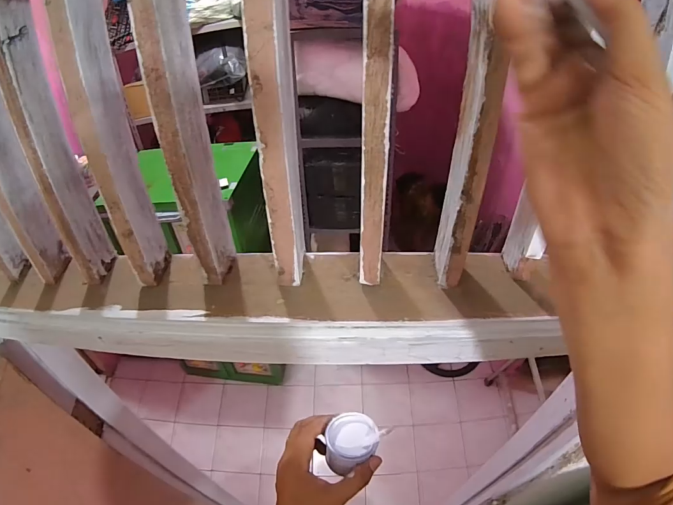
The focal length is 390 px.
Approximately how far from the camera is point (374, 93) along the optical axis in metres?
0.22

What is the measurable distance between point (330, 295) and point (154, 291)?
0.16 meters

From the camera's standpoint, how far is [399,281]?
32.9cm

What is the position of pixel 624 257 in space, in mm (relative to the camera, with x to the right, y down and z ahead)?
(106, 0, 117)

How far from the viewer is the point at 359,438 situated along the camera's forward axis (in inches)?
15.02

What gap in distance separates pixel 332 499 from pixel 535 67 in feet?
1.30

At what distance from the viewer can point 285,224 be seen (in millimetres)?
283

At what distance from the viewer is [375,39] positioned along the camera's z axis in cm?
19.4

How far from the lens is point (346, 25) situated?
1.23m

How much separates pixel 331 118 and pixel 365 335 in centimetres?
120.7

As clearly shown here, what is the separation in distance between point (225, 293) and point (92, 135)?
17.1 cm

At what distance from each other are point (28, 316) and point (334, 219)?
1.50m

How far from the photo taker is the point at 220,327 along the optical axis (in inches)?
12.03

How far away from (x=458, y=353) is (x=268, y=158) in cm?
21.2

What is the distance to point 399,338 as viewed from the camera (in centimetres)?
29.7

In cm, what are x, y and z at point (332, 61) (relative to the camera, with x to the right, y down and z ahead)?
(-1.4, -68.8, 129.9)

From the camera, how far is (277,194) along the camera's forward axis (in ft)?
0.87

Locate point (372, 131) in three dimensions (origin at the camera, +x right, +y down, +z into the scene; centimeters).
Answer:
(2.2, -7.5, 23.5)
